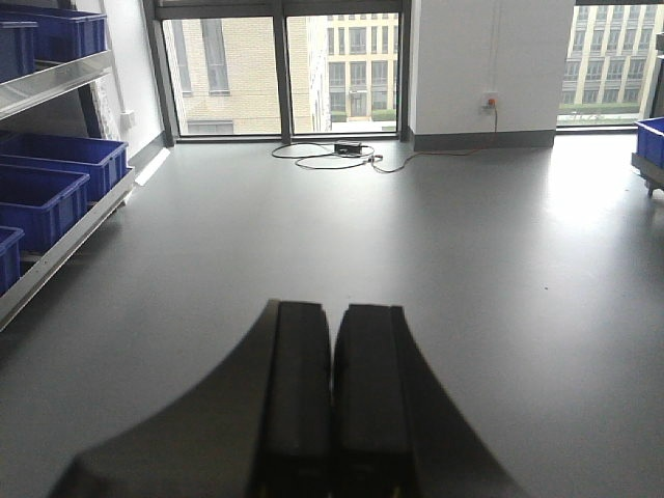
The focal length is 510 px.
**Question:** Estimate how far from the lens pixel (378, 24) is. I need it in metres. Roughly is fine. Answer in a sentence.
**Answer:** The distance from the camera to pixel (378, 24) is 3.29 metres.

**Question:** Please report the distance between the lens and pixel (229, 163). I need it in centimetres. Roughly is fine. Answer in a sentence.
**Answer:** Pixel (229, 163) appears at a camera distance of 319 centimetres.

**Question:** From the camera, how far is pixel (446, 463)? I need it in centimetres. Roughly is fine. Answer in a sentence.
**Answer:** Pixel (446, 463) appears at a camera distance of 8 centimetres.

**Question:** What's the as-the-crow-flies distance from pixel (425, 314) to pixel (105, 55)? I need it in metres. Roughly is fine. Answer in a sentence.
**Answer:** The 3D distance between pixel (425, 314) and pixel (105, 55) comes to 1.79 metres.

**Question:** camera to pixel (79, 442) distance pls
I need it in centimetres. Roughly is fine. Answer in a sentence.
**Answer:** From where the picture was taken, pixel (79, 442) is about 124 centimetres away.

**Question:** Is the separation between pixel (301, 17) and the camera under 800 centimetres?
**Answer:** yes

